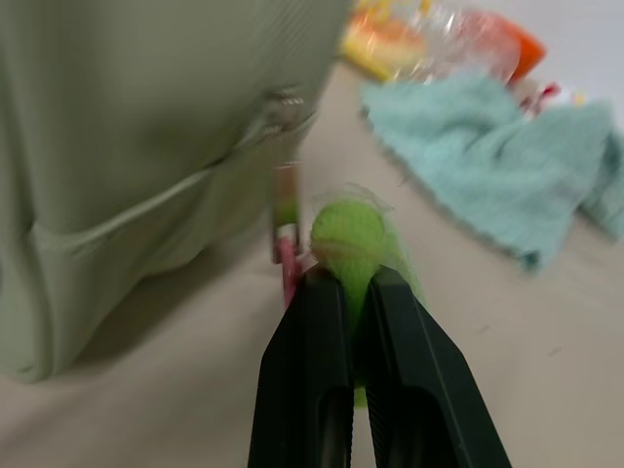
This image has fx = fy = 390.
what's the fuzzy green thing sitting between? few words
the black gripper fingers
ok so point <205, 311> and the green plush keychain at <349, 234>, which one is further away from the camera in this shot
point <205, 311>
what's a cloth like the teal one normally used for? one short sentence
It's normally used for wiping or drying things.
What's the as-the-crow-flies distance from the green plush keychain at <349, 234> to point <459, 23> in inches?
~13.8 inches
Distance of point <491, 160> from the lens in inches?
~11.3 inches
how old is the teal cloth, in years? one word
unknown
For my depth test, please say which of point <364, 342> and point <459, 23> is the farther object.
point <459, 23>
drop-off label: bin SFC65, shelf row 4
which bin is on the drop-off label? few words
bin SFC65
